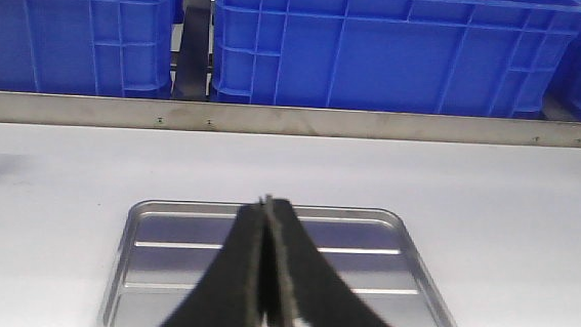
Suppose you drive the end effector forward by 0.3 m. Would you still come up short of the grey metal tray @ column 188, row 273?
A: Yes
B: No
B

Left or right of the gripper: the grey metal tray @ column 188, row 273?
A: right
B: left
B

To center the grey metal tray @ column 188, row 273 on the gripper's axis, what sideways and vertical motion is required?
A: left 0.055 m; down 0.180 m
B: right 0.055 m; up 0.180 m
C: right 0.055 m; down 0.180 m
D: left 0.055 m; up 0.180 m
A

